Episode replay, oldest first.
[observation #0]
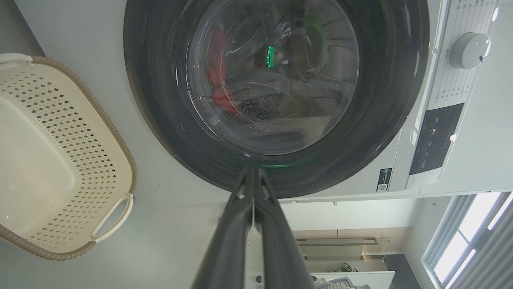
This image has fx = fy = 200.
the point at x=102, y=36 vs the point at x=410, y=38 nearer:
the point at x=410, y=38
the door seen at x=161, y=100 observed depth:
336 millimeters
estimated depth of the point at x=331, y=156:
362 millimeters
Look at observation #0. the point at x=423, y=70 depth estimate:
270 millimeters
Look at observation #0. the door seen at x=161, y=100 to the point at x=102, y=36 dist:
147 millimeters
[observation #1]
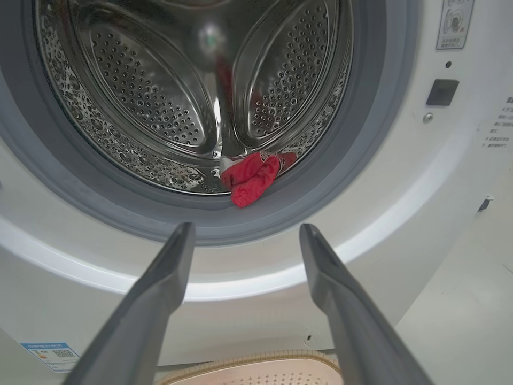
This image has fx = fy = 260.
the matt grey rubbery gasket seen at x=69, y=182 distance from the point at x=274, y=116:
385 millimeters
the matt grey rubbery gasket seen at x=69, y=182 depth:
223 millimeters
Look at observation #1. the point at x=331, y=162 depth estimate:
246 millimeters
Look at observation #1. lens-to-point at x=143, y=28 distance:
395 millimeters
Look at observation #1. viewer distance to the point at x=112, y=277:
286 millimeters
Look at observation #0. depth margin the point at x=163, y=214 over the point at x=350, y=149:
356 millimeters
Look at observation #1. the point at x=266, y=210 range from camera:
272 millimeters
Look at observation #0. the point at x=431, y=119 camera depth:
338 millimeters
